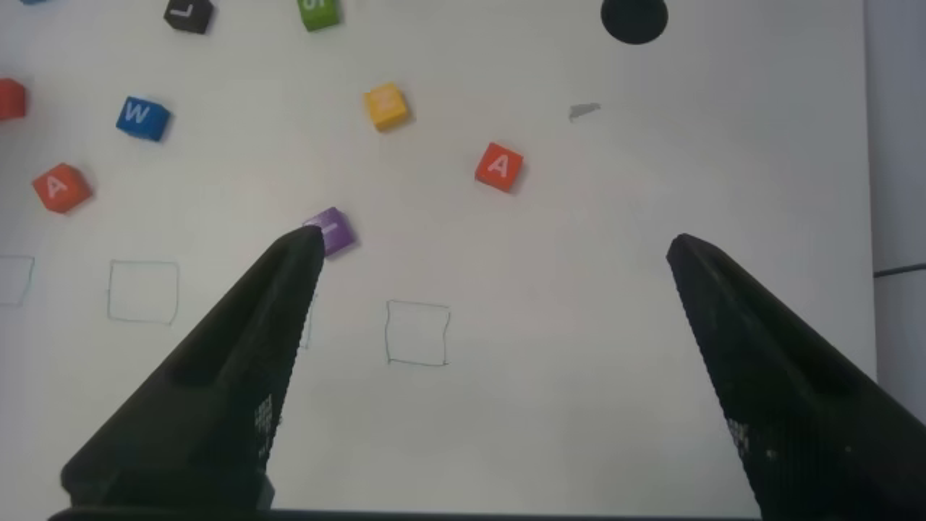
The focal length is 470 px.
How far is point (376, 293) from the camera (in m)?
0.38
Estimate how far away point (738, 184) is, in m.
0.39
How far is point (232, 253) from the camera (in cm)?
38.7
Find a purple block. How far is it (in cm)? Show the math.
Pixel: (336, 226)
Opposite edges: (320, 213), (340, 249)
Apparent size = √((340 − 320)² + (249 − 213)²) = 41 px
Real size ≈ 3.4 cm
Distance = focal length × real size ÷ apparent size = 470 × 3.4 ÷ 41 = 39.0 cm
